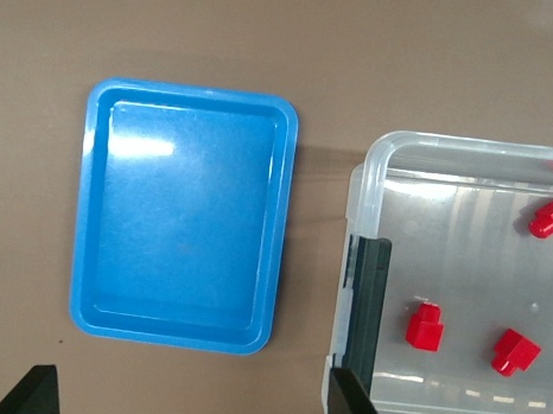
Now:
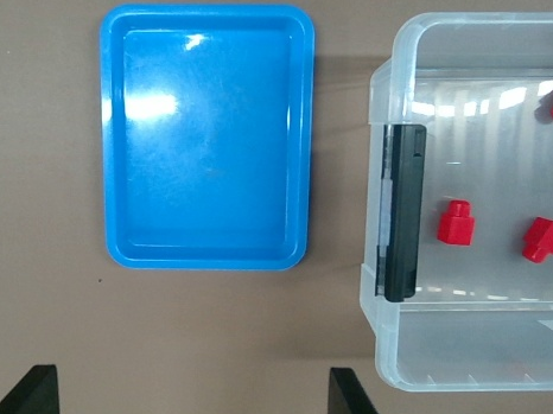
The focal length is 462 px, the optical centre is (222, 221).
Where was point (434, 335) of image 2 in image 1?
out of view
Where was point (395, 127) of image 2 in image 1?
[360, 239]
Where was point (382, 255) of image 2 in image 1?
[337, 364]
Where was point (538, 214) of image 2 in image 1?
[510, 325]
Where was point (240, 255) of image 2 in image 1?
[203, 334]
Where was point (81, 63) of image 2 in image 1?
[67, 126]
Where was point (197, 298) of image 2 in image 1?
[156, 371]
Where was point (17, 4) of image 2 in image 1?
[13, 64]
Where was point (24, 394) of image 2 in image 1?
on the gripper
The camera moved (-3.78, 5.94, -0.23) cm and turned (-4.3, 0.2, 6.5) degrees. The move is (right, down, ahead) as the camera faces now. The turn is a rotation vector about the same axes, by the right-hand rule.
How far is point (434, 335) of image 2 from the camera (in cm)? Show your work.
Same point in image 1: out of view, so can't triangulate
Depth ≈ 58.9 cm
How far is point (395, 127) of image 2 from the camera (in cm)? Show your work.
Same point in image 1: (360, 239)
Lens distortion: small
With the camera's turn undone = (360, 239) rotated by (4.3, -0.2, -6.5) degrees = (358, 189)
Parallax in y = 189 − 127 = 62 px
Pixels from centre = 189 − 221 = -32 px
Depth = (focal length × move down − pixels from centre × move ahead) / parallax = (462 × 5.94 − (-32) × (-0.23)) / 62 = (2744.28 − 7.36) / 62 = 2736.92 / 62 = 44.1 cm
